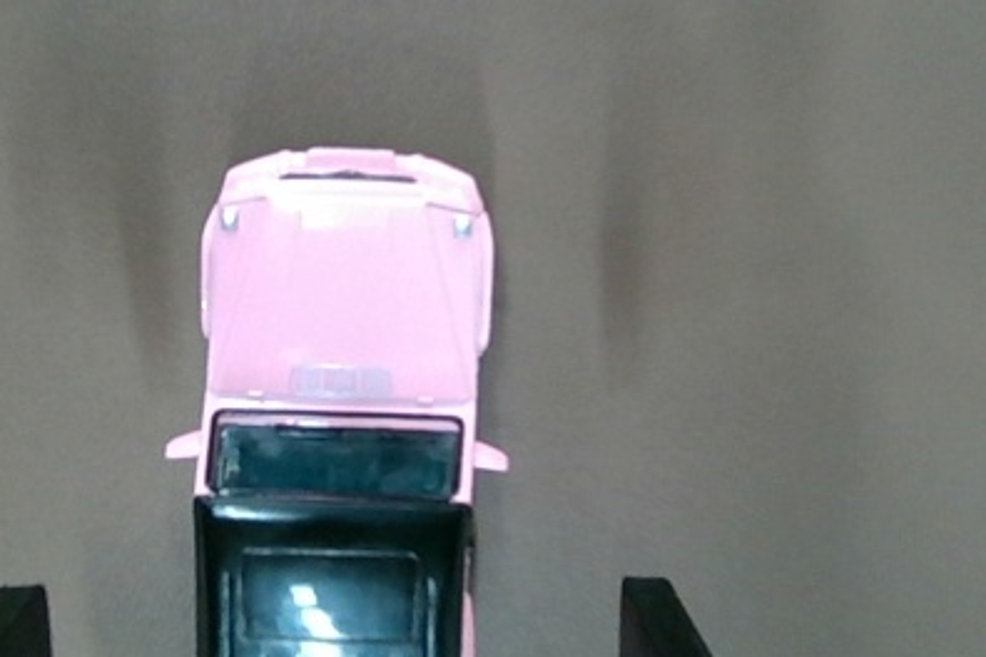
### Hey, is the pink jeep toy seen at (344, 379) within 8.7 cm of your fingertips right now?
Yes.

